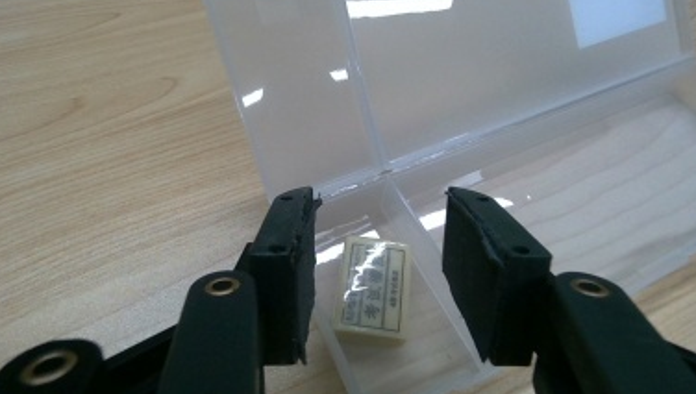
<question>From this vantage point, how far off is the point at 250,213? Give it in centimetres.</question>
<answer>15 cm</answer>
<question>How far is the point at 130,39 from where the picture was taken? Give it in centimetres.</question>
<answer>20 cm</answer>
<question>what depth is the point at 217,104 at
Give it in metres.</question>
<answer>0.18 m</answer>
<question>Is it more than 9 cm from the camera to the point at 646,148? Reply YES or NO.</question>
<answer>YES</answer>
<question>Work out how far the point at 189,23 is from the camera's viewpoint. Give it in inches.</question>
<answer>8 in</answer>
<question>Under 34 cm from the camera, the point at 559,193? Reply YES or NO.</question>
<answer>YES</answer>
